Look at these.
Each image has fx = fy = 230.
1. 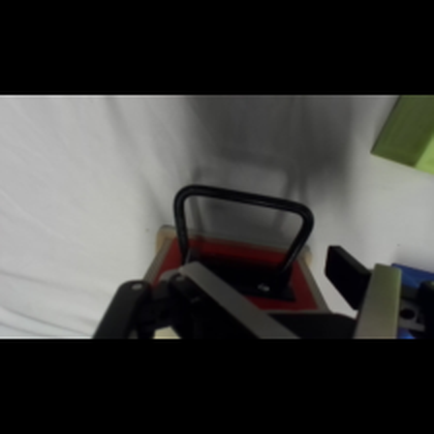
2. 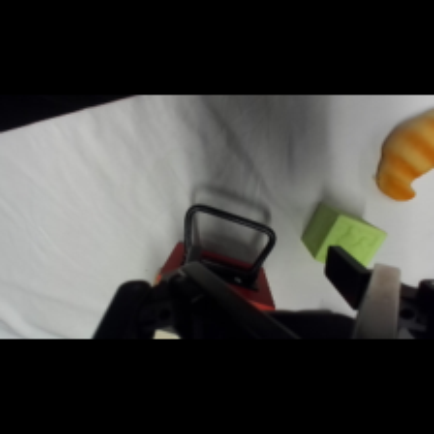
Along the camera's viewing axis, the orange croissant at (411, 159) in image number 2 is 24.3 cm out.
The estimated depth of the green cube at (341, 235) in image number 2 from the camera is 24.1 cm.
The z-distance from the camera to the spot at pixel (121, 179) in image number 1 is 21.7 cm.
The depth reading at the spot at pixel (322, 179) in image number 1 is 20.5 cm.
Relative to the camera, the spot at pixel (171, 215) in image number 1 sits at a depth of 22.8 cm.
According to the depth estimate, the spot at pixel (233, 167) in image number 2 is 28.1 cm from the camera.
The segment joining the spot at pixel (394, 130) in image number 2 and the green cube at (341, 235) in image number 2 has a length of 13.2 cm.
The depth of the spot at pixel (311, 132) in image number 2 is 26.4 cm.
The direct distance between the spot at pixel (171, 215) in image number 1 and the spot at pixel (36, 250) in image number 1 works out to 16.0 cm.
